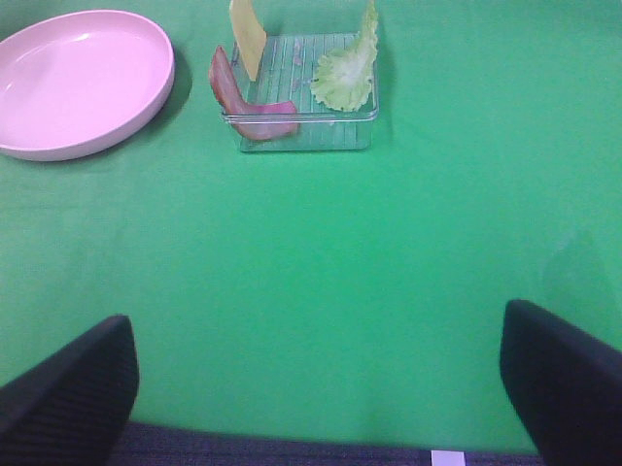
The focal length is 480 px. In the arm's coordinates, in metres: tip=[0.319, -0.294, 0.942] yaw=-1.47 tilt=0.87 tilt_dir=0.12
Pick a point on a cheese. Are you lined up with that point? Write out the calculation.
Cheese: at (251, 38)
Where the gripper would land if lowered straight down: (310, 429)
Gap right in the image ≈ -0.057 m
Gap up in the image ≈ 0.368 m
Image right, in the arm's axes = (cos(yaw), sin(yaw)) = (cos(-1.47), sin(-1.47)) = (0.101, -0.995)
Image up, in the arm's axes = (-sin(yaw), cos(yaw)) = (0.995, 0.101)
Move = gap right × image right + gap up × image up = -0.057 × (0.101, -0.995) + 0.368 × (0.995, 0.101) = (0.360, 0.094) m
Target = tip + move = (0.319, -0.294) + (0.360, 0.094) = (0.679, -0.200) m
Distance to move = √(0.360² + 0.094²) = 0.372 m
Lined up (within 0.02 m)? 0.372 ≥ 0.02, so no
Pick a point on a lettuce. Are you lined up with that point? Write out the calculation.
Lettuce: at (344, 73)
Where the gripper would land if lowered straight down: (310, 429)
Gap right in the image ≈ 0.037 m
Gap up in the image ≈ 0.333 m
Image right, in the arm's axes = (cos(yaw), sin(yaw)) = (cos(-1.47), sin(-1.47)) = (0.101, -0.995)
Image up, in the arm's axes = (-sin(yaw), cos(yaw)) = (0.995, 0.101)
Move = gap right × image right + gap up × image up = 0.037 × (0.101, -0.995) + 0.333 × (0.995, 0.101) = (0.335, -0.003) m
Target = tip + move = (0.319, -0.294) + (0.335, -0.003) = (0.654, -0.297) m
Distance to move = √(0.335² + (-0.003)²) = 0.335 m
Lined up (within 0.02 m)? 0.335 ≥ 0.02, so no
